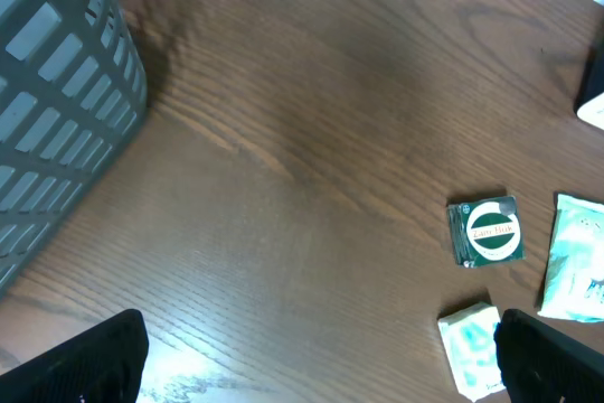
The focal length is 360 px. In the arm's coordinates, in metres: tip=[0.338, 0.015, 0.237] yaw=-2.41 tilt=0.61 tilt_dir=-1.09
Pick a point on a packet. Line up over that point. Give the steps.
Packet: at (585, 287)
Going straight down, the gripper lands at: (269, 274)
Offset right in the picture ≈ 0.306 m
Offset up in the picture ≈ -0.010 m
Picture right, in the arm's axes = (cos(yaw), sin(yaw)) = (cos(-2.41), sin(-2.41)) = (-0.744, -0.668)
Picture up, in the arm's axes = (-sin(yaw), cos(yaw)) = (0.668, -0.744)
Move = offset right × picture right + offset up × picture up = 0.306 × (-0.744, -0.668) + (-0.010) × (0.668, -0.744) = (-0.234, -0.197) m
Goal = tip + move = (0.338, 0.015) + (-0.234, -0.197) = (0.104, -0.182) m
Distance to move = √((-0.234)² + (-0.197)²) = 0.306 m
Lined up to begin with (within 0.02 m)? 0.306 ≥ 0.02, so no
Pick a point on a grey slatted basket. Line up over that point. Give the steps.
Grey slatted basket: at (53, 76)
Going straight down, the gripper lands at: (269, 274)
Offset right in the picture ≈ -0.115 m
Offset up in the picture ≈ 0.101 m
Picture right, in the arm's axes = (cos(yaw), sin(yaw)) = (cos(-2.41), sin(-2.41)) = (-0.744, -0.668)
Picture up, in the arm's axes = (-sin(yaw), cos(yaw)) = (0.668, -0.744)
Move = offset right × picture right + offset up × picture up = -0.115 × (-0.744, -0.668) + 0.101 × (0.668, -0.744) = (0.153, 0.002) m
Goal = tip + move = (0.338, 0.015) + (0.153, 0.002) = (0.491, 0.017) m
Distance to move = √(0.153² + 0.002²) = 0.153 m
Lined up to begin with (within 0.02 m)? 0.153 ≥ 0.02, so no
